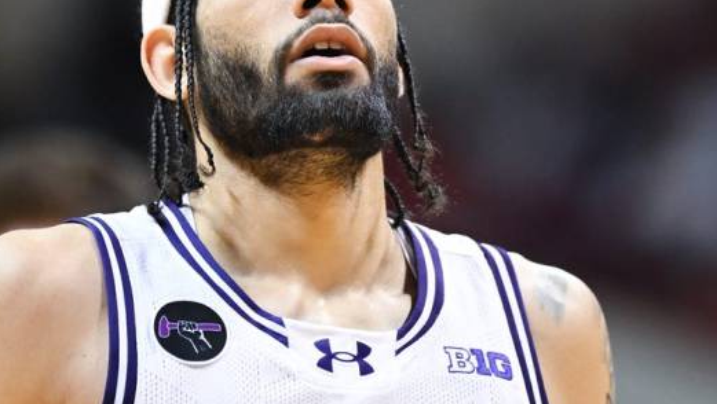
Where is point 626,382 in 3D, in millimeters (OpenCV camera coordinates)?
(1227, 828, 14196)

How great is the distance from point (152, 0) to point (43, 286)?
1.45 meters

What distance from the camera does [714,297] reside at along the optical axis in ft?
49.9

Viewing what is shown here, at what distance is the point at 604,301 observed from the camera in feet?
50.5

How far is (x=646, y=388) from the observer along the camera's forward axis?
1403 cm

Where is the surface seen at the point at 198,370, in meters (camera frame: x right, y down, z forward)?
(-0.29, 0.31, 5.67)

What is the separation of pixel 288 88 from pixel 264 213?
0.34 metres

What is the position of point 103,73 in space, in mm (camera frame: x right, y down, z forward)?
(-1339, -677, 16270)

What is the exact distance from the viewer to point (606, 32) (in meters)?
17.5

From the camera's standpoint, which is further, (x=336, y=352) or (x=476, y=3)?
(x=476, y=3)

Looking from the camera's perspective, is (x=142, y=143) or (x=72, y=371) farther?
(x=142, y=143)

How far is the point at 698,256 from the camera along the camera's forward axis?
15438 millimetres

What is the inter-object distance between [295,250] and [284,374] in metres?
0.62

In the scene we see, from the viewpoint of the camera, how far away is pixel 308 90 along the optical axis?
6135 mm

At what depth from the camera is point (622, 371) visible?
1431cm

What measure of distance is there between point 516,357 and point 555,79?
1105 centimetres

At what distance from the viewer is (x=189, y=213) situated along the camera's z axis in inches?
254

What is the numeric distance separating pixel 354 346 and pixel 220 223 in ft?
1.81

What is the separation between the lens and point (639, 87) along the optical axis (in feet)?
55.6

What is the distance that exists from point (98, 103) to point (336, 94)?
10.1 metres

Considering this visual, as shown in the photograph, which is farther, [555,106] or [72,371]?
[555,106]
